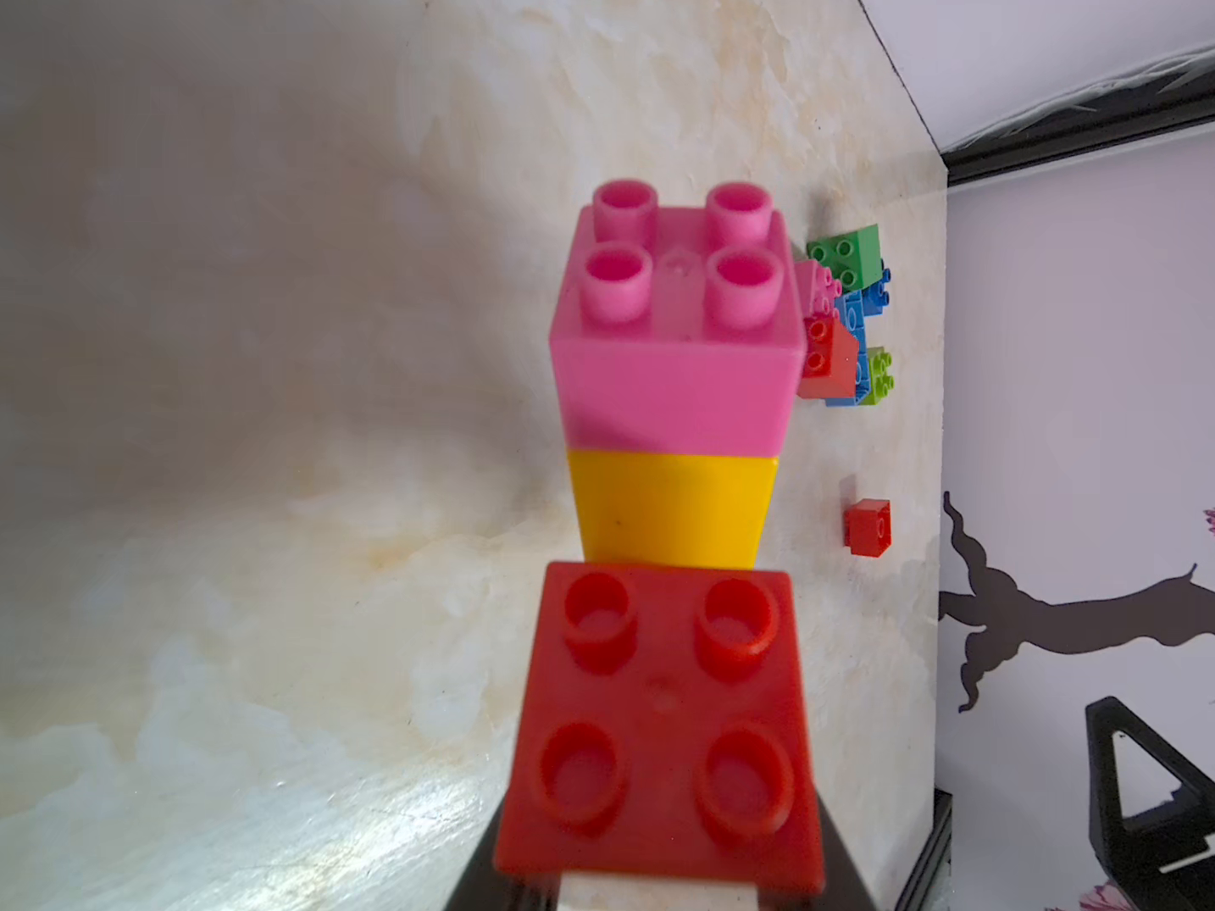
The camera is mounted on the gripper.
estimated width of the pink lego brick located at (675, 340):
0.030 metres
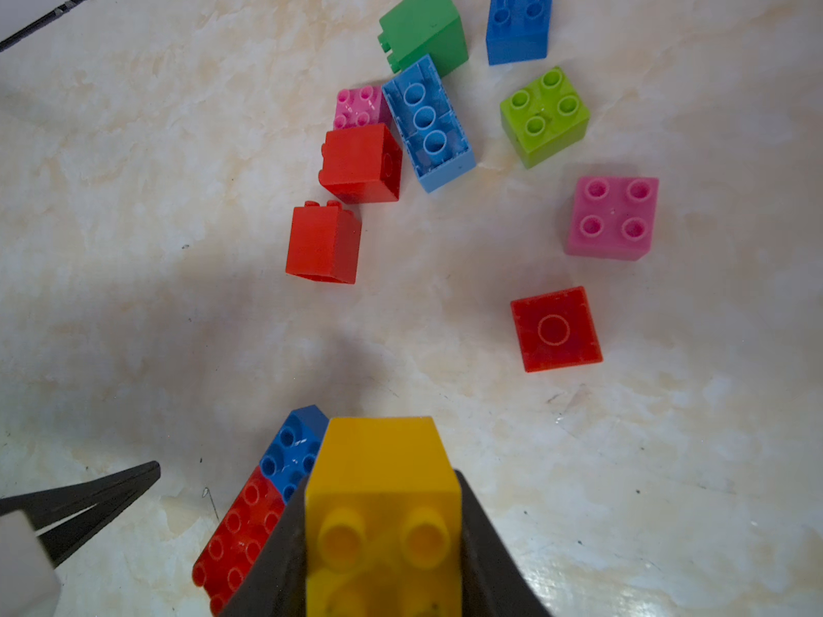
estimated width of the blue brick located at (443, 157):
0.032 metres
